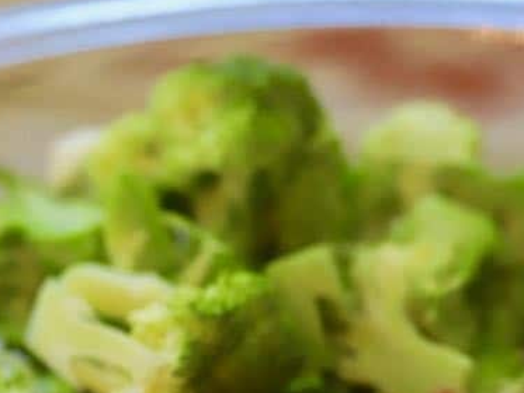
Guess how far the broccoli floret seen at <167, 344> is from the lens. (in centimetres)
39.1 cm
